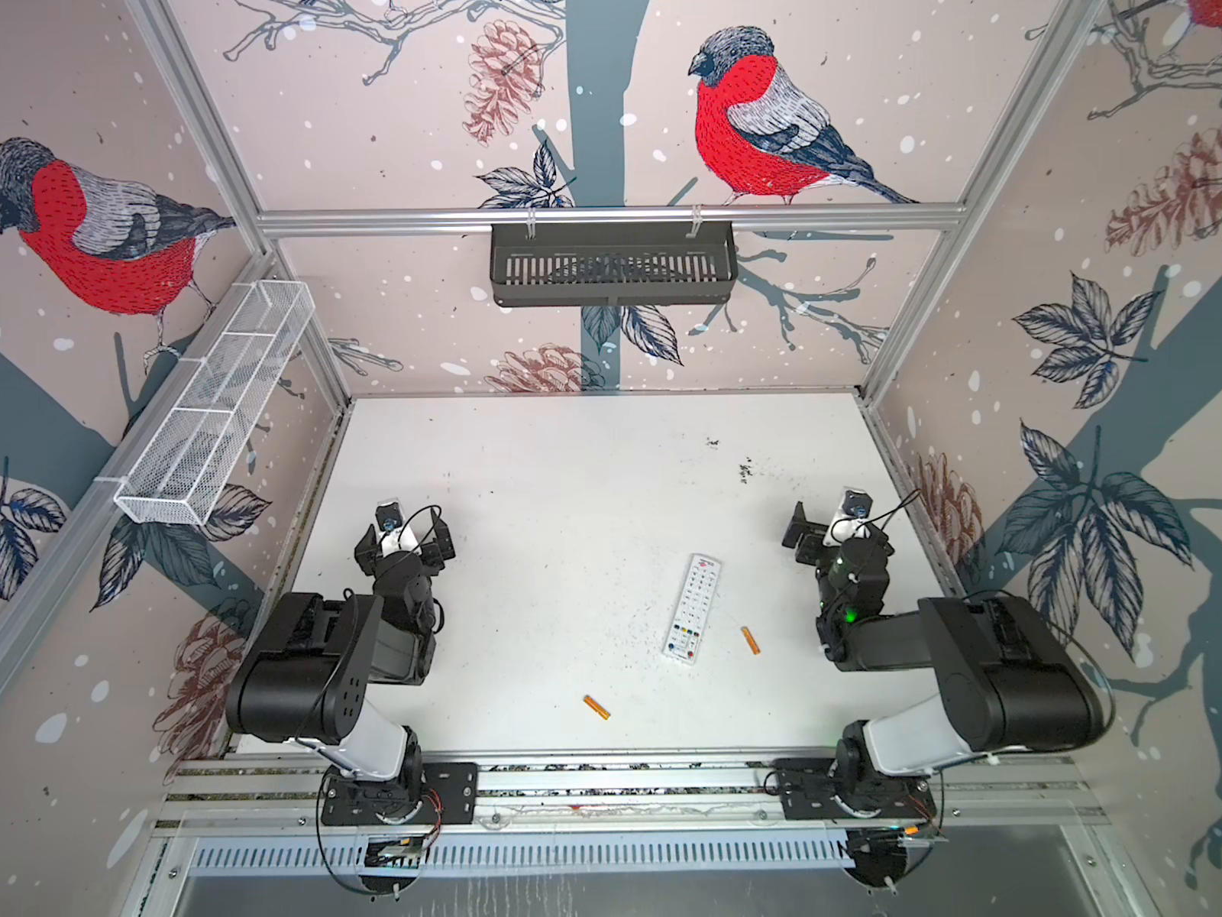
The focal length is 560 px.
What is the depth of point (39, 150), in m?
0.608
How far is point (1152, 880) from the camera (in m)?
0.673
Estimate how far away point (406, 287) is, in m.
1.101
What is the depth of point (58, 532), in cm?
60.6
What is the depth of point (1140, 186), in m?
0.651
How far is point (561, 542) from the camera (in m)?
1.015
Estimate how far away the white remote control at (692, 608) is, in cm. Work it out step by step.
Physical size ≈ 17.7 cm
Edge pixels: (680, 660), (704, 556)
Size in the image = √((704 − 680)² + (660 − 556)²) = 107 px
Depth = focal length × physical size / size in the image = 560 × 17.7 / 107 = 92.6 cm
